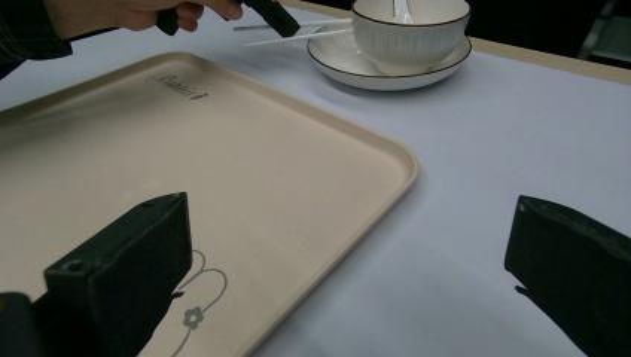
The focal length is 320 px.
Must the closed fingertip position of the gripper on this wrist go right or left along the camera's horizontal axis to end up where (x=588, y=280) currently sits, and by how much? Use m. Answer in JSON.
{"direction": "right", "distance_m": 0.049}

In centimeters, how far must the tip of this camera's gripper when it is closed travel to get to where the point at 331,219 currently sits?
10.9

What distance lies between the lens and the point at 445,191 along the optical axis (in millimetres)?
234

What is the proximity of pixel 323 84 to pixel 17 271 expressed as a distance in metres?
0.301

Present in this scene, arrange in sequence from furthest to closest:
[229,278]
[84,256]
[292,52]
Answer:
[292,52] > [229,278] > [84,256]

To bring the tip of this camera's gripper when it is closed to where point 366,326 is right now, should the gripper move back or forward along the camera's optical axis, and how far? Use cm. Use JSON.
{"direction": "forward", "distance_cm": 5.7}

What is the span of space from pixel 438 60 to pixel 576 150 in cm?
14.2

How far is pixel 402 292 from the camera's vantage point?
0.594 ft

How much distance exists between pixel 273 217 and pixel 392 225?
0.081 m

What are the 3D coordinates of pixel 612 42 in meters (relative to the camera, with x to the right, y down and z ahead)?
(1.015, -0.464, 1.100)

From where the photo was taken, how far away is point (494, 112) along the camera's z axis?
29.9 cm

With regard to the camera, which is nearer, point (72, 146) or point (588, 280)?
point (588, 280)

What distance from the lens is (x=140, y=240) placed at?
66 mm

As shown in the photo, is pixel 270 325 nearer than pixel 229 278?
Yes

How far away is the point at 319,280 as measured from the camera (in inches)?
7.18

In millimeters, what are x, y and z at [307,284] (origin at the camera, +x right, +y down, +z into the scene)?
(-4, 59, 179)

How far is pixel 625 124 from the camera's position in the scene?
0.274 meters

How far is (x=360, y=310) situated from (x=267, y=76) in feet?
0.954

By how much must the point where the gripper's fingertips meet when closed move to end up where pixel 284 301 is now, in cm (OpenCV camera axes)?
(-2.6, 6.2, 6.8)

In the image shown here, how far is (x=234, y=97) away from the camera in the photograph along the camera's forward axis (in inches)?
13.62

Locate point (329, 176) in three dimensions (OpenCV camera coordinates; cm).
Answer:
(1.1, -0.1, 24.9)

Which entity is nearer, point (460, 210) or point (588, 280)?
point (588, 280)

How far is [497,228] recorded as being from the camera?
0.207 meters

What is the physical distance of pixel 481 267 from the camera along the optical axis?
18.9 centimetres

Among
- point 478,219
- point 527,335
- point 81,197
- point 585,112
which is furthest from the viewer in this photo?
point 585,112

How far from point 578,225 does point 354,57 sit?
353 mm

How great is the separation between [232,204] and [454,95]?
0.240 metres
